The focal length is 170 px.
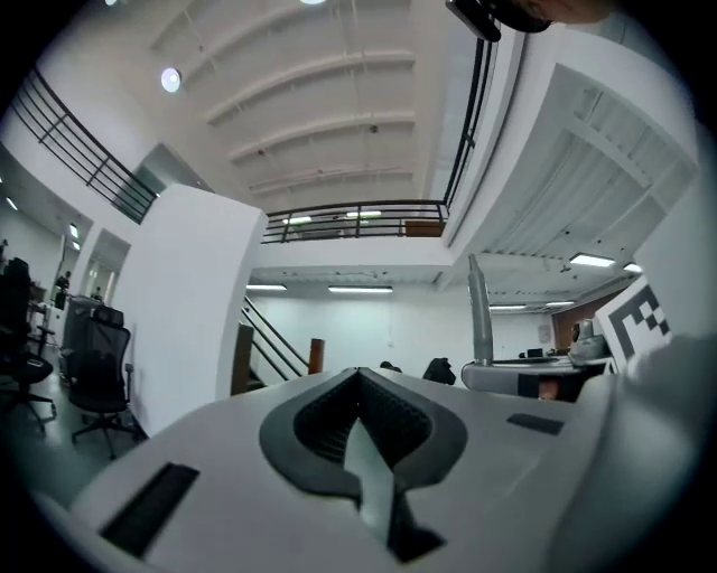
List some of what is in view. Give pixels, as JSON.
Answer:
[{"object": "handle", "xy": [478, 307]}]

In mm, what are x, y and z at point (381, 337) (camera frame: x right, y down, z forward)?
(488, 1049, 3274)

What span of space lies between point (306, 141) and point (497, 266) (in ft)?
17.76

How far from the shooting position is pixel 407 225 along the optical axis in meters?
2.69

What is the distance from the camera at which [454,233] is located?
1.98 m

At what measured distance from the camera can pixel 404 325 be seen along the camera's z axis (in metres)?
3.30

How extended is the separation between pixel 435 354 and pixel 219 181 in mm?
7604

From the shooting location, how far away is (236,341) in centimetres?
86.1

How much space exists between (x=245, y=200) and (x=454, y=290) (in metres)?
7.32

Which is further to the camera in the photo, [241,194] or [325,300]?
[241,194]

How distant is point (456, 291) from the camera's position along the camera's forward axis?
333.6 cm

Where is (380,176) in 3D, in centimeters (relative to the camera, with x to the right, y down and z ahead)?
(71.2, -333.3, 461.2)

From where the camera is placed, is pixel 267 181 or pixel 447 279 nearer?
pixel 447 279

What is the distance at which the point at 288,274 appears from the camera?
340.3 centimetres

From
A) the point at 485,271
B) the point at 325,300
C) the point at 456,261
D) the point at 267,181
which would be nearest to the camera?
the point at 456,261

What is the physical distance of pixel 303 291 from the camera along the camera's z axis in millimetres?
3716

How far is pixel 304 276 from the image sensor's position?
3503mm

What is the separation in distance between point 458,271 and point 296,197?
5765 millimetres
